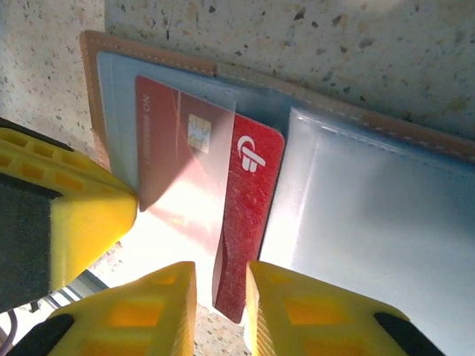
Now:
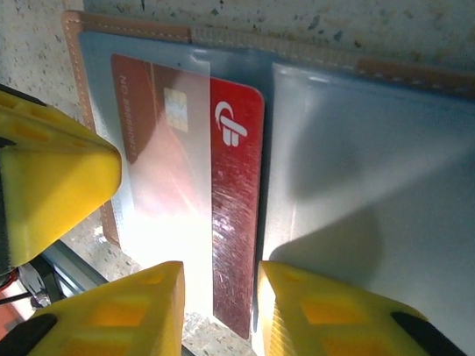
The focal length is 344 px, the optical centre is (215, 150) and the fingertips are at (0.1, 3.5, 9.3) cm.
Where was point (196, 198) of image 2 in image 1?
[209, 209]
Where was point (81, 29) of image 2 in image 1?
[103, 50]
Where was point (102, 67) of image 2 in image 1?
[123, 85]
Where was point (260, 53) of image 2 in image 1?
[279, 95]
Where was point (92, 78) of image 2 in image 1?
[109, 92]
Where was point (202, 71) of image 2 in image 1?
[228, 107]
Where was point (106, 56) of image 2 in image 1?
[129, 77]
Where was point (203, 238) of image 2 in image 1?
[211, 245]
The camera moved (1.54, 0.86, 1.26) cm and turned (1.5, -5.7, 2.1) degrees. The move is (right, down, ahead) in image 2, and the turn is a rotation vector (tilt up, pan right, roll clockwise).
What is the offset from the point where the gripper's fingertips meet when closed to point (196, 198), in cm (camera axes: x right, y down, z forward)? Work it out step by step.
In image 1: (209, 209)
Lens distortion: small
With the camera's turn undone = (209, 209) rotated by (-1.5, 5.7, -2.1) degrees = (246, 218)
Parallax in x = 246 − 196 = 50 px
Pixels from centre = 246 − 215 = 31 px
Depth = (focal length × move right − pixels from centre × move ahead) ÷ parallax = (344 × 1.54 − 31 × 1.26) ÷ 50 = (529.76 − 39.06) ÷ 50 = 490.7 ÷ 50 = 9.8 cm
Right of the camera = (x − centre x) × depth ÷ focal length = (196 − 215) × 9.8 ÷ 344 = -0.5 cm
Down from the camera = (y − centre y) × depth ÷ focal length = (198 − 150) × 9.8 ÷ 344 = 1.4 cm
From the fingertips = (right, down, depth) − fingertips = (-0.5, 1.4, 9.8) − (0.1, 3.5, 9.3) = (-0.6, -2.1, 0.5) cm
Would the fingertips close on that exact spot? maybe
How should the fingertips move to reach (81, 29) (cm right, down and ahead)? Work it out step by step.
In image 1: (103, 50)
Lens distortion: small
With the camera's turn undone = (103, 50) rotated by (-1.5, 5.7, -2.1) degrees = (137, 66)
Parallax in x = 137 − 81 = 56 px
Pixels from centre = 137 − 215 = -78 px
Depth = (focal length × move right − pixels from centre × move ahead) ÷ parallax = (344 × 1.54 − (-78) × 1.26) ÷ 56 = (529.76 − (-98.28)) ÷ 56 = 628.04 ÷ 56 = 11.2 cm
Right of the camera = (x − centre x) × depth ÷ focal length = (81 − 215) × 11.2 ÷ 344 = -4.4 cm
Down from the camera = (y − centre y) × depth ÷ focal length = (29 − 150) × 11.2 ÷ 344 = -3.9 cm
From the fingertips = (right, down, depth) − fingertips = (-4.4, -3.9, 11.2) − (0.1, 3.5, 9.3) = (-4.5, -7.4, 1.9) cm
Would the fingertips close on that exact spot? no
